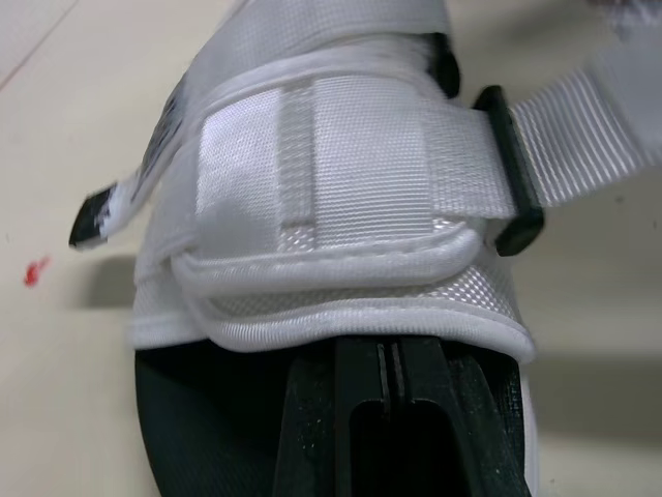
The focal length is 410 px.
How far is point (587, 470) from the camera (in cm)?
8.2
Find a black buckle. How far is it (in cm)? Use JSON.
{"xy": [522, 230], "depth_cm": 7.3}
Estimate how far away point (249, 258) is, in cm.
7.2
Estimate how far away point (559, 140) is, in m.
0.073
